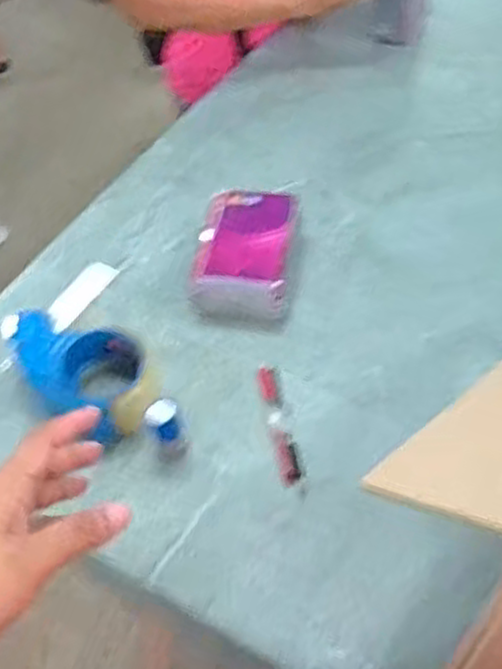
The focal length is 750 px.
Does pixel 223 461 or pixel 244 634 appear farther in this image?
pixel 223 461

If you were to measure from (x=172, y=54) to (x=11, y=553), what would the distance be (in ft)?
3.075

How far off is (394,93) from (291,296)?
0.375 metres

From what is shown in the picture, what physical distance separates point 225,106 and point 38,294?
0.371m

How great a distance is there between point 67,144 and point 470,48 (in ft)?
5.569

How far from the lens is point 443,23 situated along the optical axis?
105.6cm

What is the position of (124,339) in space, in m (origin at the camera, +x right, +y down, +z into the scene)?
(-0.119, 0.004, 0.722)

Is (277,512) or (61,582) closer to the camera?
(277,512)

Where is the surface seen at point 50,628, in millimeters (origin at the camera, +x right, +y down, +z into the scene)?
(-358, 524, 1408)

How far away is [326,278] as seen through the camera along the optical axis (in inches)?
31.49

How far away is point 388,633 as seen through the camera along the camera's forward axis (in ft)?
1.914

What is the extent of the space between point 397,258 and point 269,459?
26.7cm

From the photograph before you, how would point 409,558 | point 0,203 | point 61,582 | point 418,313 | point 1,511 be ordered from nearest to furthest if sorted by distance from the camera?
point 1,511 < point 409,558 < point 418,313 < point 61,582 < point 0,203

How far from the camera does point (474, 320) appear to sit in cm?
74.0

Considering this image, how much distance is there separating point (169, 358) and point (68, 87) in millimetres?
1926

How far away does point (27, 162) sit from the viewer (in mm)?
2434

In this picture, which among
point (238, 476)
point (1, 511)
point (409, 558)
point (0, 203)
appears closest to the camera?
point (1, 511)

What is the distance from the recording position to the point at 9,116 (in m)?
2.406

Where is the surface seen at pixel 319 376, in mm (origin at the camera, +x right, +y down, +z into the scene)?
(67, 40, 733)

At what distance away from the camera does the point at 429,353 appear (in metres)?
0.730

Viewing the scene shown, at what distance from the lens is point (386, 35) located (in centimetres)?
104.7

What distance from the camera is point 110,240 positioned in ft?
2.881
